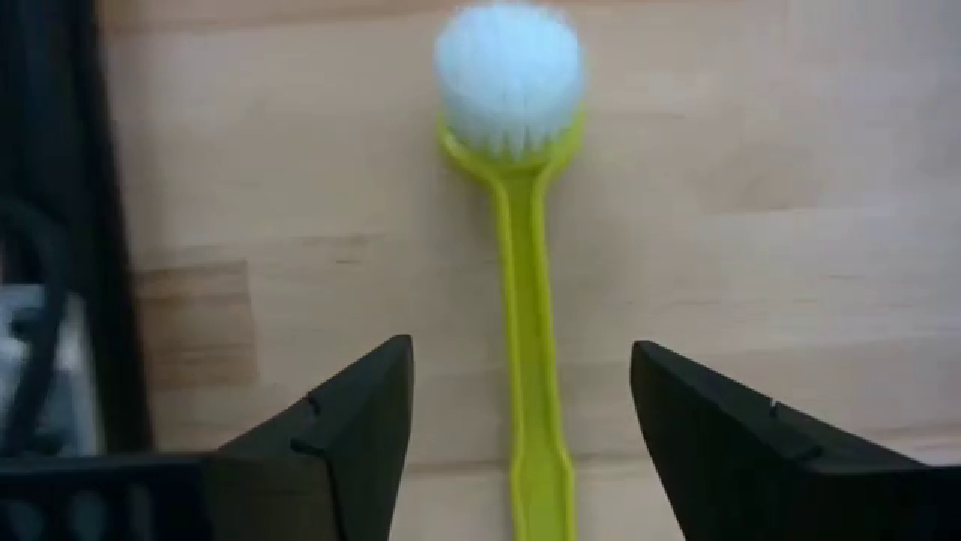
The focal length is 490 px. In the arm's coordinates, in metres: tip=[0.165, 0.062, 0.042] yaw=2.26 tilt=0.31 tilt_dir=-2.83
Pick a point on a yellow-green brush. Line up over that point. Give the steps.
Yellow-green brush: pixel (518, 301)
Where the gripper would land: (501, 326)
Error right in the image ≈ 0.005 m
Error up in the image ≈ 0.008 m
Image right, in the arm's axes = (cos(yaw), sin(yaw)) = (cos(2.26), sin(2.26)) = (-0.636, 0.772)
Image up, in the arm's axes = (-sin(yaw), cos(yaw)) = (-0.772, -0.636)
Move = error right · image right + error up · image up = 0.005 · (-0.636, 0.772) + 0.008 · (-0.772, -0.636) = (-0.009, -0.001) m
Goal = tip + move = (0.165, 0.062) + (-0.009, -0.001) = (0.156, 0.061) m
Distance to move = √((-0.009)² + (-0.001)²) = 0.009 m
Already lined up (within 0.02 m)? 0.009 < 0.02, so yes
